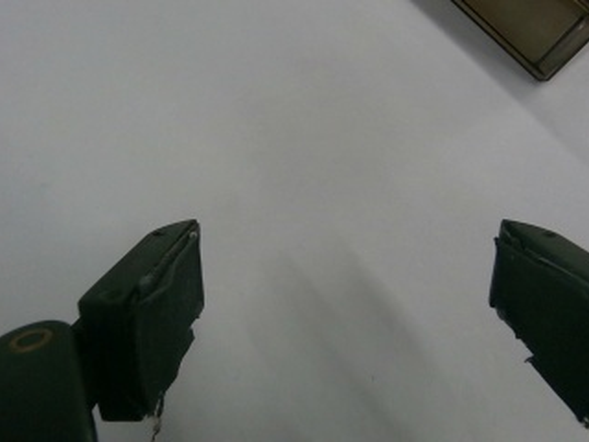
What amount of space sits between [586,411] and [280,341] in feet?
0.271

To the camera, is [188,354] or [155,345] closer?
[155,345]

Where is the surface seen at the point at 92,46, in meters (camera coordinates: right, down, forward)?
(-0.078, -0.067, 0.158)

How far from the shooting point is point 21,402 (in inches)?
2.00

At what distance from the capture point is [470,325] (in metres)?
0.139

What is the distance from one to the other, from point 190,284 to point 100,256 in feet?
0.188

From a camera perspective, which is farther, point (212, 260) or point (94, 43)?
point (94, 43)

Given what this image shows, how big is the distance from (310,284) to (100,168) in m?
0.082

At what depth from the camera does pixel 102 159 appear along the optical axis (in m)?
0.141

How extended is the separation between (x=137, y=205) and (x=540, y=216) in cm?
15.6

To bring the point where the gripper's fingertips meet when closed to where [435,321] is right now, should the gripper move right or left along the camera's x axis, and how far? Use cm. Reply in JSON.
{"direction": "right", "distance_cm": 3.5}

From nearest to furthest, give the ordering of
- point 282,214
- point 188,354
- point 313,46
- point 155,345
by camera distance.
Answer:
1. point 155,345
2. point 188,354
3. point 282,214
4. point 313,46

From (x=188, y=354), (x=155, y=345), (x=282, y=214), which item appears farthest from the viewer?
(x=282, y=214)

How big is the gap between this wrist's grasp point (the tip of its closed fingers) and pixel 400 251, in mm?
42

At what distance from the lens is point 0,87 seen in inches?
5.72

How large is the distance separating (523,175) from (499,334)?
70 millimetres

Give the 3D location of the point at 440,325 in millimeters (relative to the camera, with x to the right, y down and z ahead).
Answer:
(51, 36, 137)

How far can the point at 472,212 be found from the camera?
156 mm

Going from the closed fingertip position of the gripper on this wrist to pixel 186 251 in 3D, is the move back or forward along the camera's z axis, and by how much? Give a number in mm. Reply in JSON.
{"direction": "back", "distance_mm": 28}

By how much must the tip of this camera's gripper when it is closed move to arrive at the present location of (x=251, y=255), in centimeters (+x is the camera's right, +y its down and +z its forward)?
(-2.8, 0.5, 2.5)

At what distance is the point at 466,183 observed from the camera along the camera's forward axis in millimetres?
161

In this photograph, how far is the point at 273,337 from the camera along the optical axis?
12.8cm

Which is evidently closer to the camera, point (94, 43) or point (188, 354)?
point (188, 354)

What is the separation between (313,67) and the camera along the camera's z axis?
0.171 metres

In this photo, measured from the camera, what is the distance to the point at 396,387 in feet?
0.419

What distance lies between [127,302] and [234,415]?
71 millimetres

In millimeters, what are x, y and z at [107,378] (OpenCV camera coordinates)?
(-30, 26, 66)
